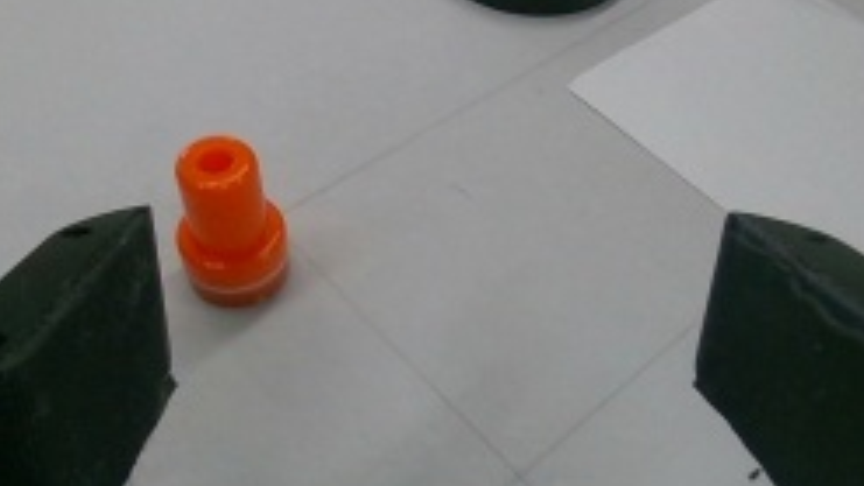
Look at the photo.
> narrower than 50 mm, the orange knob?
Yes.
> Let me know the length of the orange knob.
39 mm.
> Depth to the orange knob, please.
169 mm.
